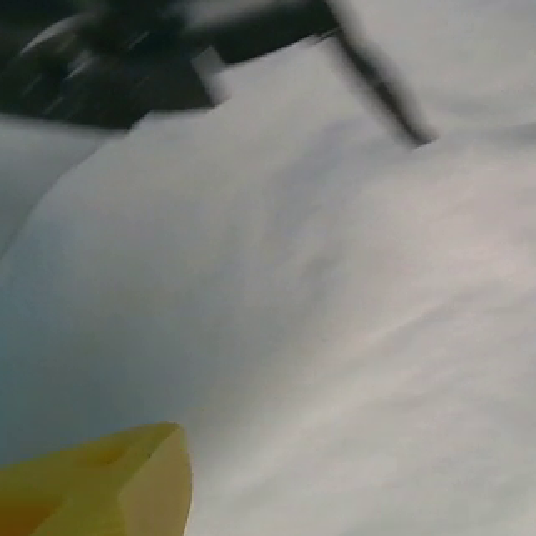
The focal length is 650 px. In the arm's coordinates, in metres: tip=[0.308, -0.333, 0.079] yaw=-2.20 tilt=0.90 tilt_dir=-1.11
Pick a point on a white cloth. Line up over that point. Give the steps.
White cloth: pixel (376, 328)
Going straight down, the gripper lands at: (238, 446)
Offset right in the image ≈ 0.035 m
Offset up in the image ≈ 0.029 m
Image right, in the arm's axes = (cos(yaw), sin(yaw)) = (cos(-2.20), sin(-2.20)) = (-0.589, -0.808)
Image up, in the arm's axes = (-sin(yaw), cos(yaw)) = (0.808, -0.589)
Move = offset right × image right + offset up × image up = 0.035 × (-0.589, -0.808) + 0.029 × (0.808, -0.589) = (0.003, -0.045) m
Target = tip + move = (0.308, -0.333) + (0.003, -0.045) = (0.311, -0.378) m
Distance to move = √(0.003² + (-0.045)²) = 0.045 m
Already lined up (within 0.02 m)? 0.045 ≥ 0.02, so no
